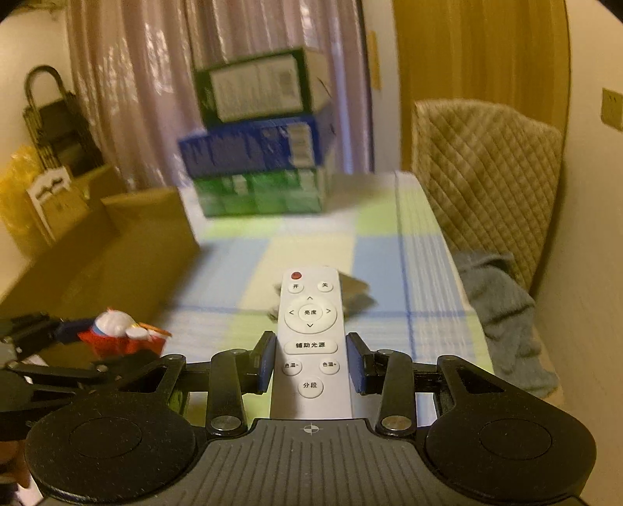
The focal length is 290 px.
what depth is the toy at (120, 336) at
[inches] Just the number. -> 6.8
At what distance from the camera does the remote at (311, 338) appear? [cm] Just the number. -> 14.0
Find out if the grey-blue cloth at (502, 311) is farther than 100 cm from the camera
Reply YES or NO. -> NO
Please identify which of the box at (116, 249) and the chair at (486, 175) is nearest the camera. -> box
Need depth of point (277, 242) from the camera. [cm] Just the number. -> 49.8
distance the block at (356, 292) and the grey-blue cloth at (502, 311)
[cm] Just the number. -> 44.9
